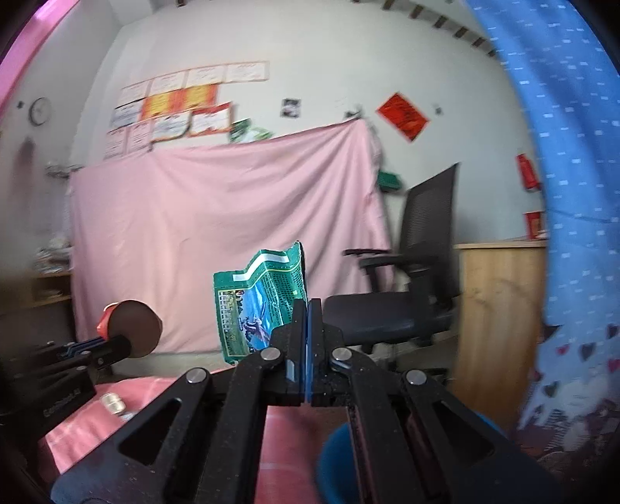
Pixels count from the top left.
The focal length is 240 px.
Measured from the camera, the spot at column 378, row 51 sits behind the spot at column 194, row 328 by 26 cm.
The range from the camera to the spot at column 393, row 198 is 132 cm.
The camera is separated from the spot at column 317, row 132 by 125 cm.
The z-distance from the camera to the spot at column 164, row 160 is 112 cm.
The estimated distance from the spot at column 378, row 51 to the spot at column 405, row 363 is 228 cm.
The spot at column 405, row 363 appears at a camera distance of 121 cm.
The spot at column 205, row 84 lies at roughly 118 cm from the camera.
